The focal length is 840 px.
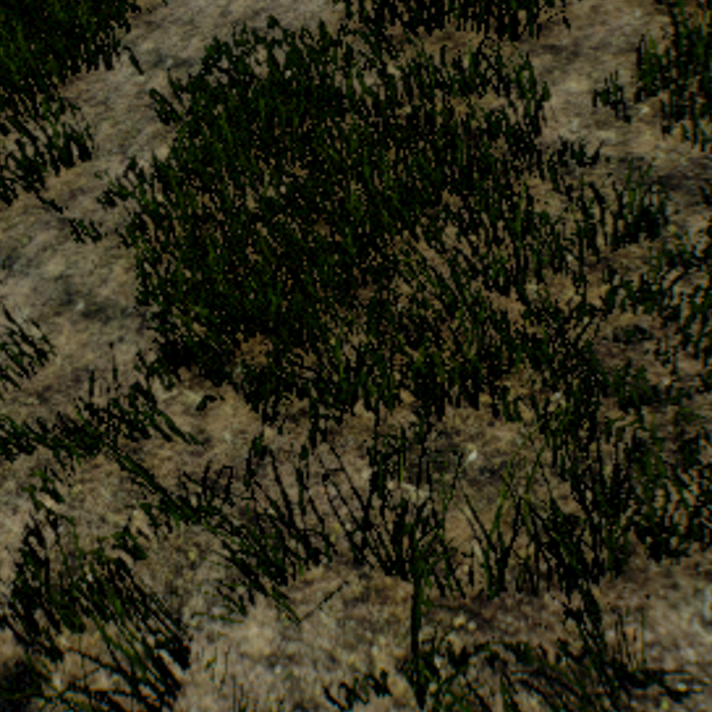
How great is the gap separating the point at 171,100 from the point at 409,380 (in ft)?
8.94

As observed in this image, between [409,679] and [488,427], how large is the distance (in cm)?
90

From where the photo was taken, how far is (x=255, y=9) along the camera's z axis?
5.56 meters

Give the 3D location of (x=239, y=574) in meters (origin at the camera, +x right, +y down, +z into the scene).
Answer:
(-0.41, 0.70, 2.97)

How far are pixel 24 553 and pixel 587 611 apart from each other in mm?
1776

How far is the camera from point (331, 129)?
404 cm

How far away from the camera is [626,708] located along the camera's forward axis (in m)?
2.57

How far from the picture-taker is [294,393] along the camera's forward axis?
340cm

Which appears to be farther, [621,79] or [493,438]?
[621,79]

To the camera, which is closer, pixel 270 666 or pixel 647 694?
pixel 647 694

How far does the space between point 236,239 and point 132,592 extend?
5.54ft

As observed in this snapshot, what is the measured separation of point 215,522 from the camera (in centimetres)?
311

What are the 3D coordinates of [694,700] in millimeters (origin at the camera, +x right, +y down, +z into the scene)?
(831, 839, 2563)

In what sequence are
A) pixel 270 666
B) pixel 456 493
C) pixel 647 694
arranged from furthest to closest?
pixel 456 493
pixel 270 666
pixel 647 694

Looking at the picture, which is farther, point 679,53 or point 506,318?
point 679,53

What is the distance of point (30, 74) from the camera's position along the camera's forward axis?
5.31m

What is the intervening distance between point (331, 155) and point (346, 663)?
231 centimetres

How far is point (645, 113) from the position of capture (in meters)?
4.03

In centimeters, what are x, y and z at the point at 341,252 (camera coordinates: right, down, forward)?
(-8, -46, 361)

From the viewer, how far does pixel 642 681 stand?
2.54 m

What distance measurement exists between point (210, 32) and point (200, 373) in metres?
3.06

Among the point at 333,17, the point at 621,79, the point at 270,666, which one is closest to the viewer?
the point at 270,666

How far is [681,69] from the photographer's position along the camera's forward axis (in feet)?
13.1
